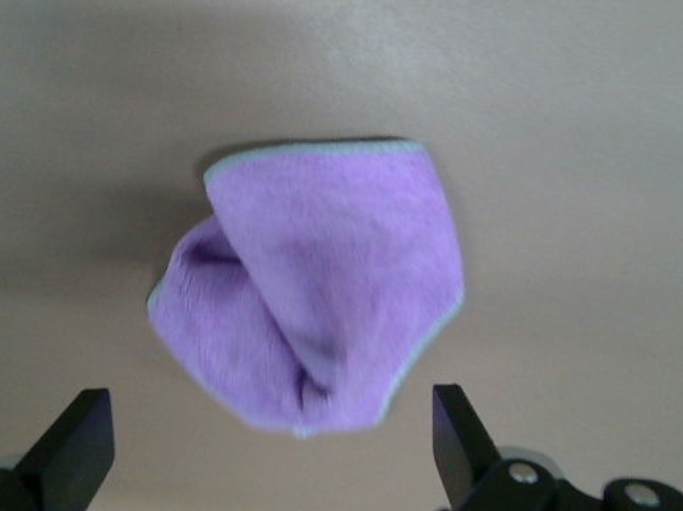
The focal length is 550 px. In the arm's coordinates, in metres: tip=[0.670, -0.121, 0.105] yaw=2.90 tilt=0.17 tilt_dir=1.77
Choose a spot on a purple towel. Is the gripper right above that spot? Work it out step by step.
Purple towel: pixel (300, 302)
Going straight down, the gripper lands at: (271, 302)
Offset right in the image ~ 0.011 m
Offset up in the image ~ 0.001 m
Image right, in the arm's axes = (cos(yaw), sin(yaw)) = (cos(2.90), sin(2.90)) = (-0.971, 0.239)
Image up, in the arm's axes = (-sin(yaw), cos(yaw)) = (-0.239, -0.971)
Move = offset right * image right + offset up * image up = 0.011 * (-0.971, 0.239) + 0.001 * (-0.239, -0.971) = (-0.011, 0.002) m
New position = tip + move = (0.670, -0.121) + (-0.011, 0.002) = (0.659, -0.119) m
Length of the move = sqrt((-0.011)**2 + 0.002**2) = 0.011 m
Lined up (within 0.02 m)? 0.011 < 0.02, so yes
